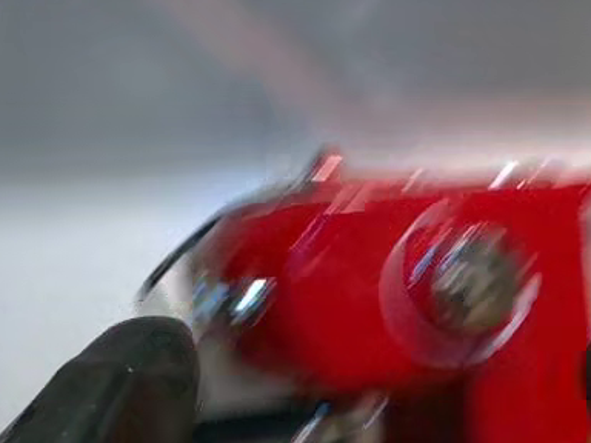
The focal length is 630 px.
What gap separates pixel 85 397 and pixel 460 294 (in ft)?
0.638

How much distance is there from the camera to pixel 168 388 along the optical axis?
0.086 m

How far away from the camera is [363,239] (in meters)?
0.236

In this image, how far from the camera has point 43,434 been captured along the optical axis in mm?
65

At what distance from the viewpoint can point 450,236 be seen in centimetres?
24.3

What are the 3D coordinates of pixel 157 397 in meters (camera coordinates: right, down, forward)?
(-0.018, 0.023, 0.081)

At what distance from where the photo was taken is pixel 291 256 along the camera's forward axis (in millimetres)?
234

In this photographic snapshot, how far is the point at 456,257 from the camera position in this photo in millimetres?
243

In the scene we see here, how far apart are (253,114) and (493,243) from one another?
0.306 meters

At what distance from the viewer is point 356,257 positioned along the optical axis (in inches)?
9.28

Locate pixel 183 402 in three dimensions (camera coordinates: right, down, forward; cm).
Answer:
(-1.7, 2.8, 9.5)

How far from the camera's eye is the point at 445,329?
0.242m

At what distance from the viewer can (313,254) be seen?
0.768 feet

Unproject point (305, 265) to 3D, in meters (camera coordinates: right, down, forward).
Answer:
(0.004, 0.016, 0.233)
